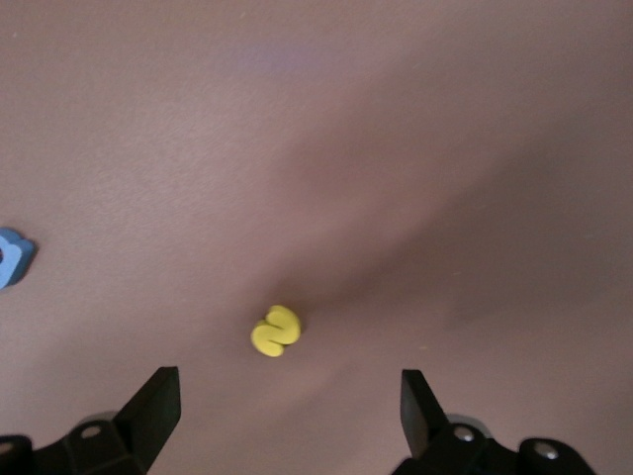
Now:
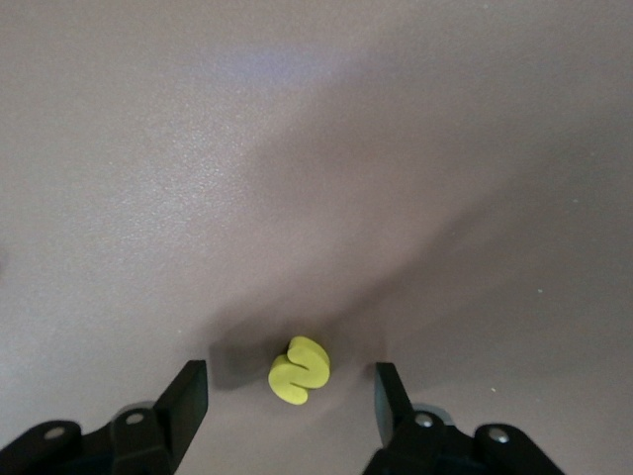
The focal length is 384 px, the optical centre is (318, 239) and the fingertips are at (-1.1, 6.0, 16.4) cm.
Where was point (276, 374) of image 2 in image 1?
[257, 334]
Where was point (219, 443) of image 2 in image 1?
[211, 390]
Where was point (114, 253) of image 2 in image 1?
[131, 240]
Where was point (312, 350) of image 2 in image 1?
[286, 315]
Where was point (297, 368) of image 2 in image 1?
[274, 328]
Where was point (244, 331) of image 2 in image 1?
[233, 301]
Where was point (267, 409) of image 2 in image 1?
[249, 361]
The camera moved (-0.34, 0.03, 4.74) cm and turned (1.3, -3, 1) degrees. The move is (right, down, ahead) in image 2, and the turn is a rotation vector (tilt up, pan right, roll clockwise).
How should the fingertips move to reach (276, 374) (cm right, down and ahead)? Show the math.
In image 1: (257, 334)
Lens distortion: small
Without the rotation = (257, 334) rotated by (-1.3, 3, -1) degrees = (279, 343)
Parallax in y = 343 - 374 = -31 px
Pixels from centre = 343 - 239 = 104 px
Depth = (focal length * move down - pixels from centre * move ahead) / parallax = (384 * 0.03 - 104 * 4.74) / (-31) = (11.52 - 492.96) / (-31) = -481.44 / (-31) = 15.5 cm
Right of the camera = (x - centre x) * depth / focal length = (276 - 318) * 15.5 / 384 = -1.7 cm
Down from the camera = (y - centre y) * depth / focal length = (374 - 239) * 15.5 / 384 = 5.4 cm
From the fingertips = (right, down, depth) - fingertips = (-1.7, 5.4, 15.5) - (-1.1, 6.0, 16.4) = (-0.6, -0.6, -0.9) cm
Between the fingers? yes
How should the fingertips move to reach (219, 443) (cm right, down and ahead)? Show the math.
In image 1: (211, 390)
Lens distortion: small
Without the rotation = (211, 390) rotated by (-1.3, 3, -1) degrees = (234, 400)
Parallax in y = 400 - 443 = -43 px
Pixels from centre = 400 - 239 = 161 px
Depth = (focal length * move down - pixels from centre * move ahead) / parallax = (384 * 0.03 - 161 * 4.74) / (-43) = (11.52 - 763.14) / (-43) = -751.62 / (-43) = 17.5 cm
Right of the camera = (x - centre x) * depth / focal length = (219 - 318) * 17.5 / 384 = -4.5 cm
Down from the camera = (y - centre y) * depth / focal length = (443 - 239) * 17.5 / 384 = 9.3 cm
From the fingertips = (right, down, depth) - fingertips = (-4.5, 9.3, 17.5) - (-1.1, 6.0, 16.4) = (-3.4, 3.3, 1.1) cm
Between the fingers? no
